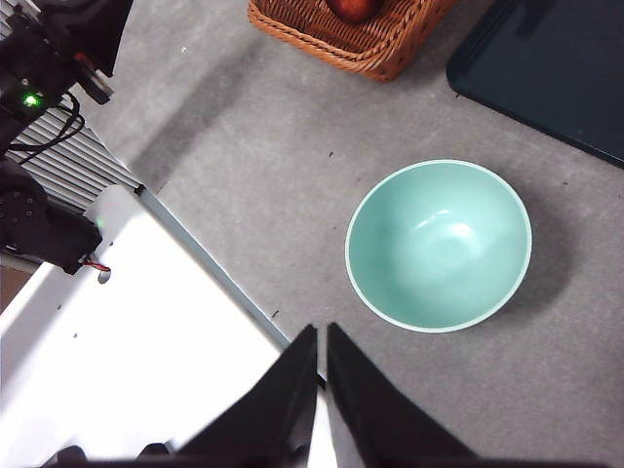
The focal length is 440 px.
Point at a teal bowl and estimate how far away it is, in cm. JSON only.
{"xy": [439, 246], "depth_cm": 33.8}
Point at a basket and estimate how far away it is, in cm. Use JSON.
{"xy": [375, 49], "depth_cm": 35.5}
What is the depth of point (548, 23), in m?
0.363
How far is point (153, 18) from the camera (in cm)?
63.5
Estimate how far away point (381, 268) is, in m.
0.337
